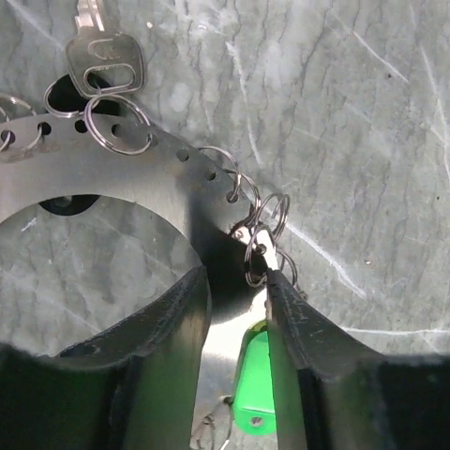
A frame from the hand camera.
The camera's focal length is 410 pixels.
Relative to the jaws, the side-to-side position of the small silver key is 1.8 in left.
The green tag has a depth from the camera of 6.4 in.
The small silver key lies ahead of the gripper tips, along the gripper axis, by 1.9 in.
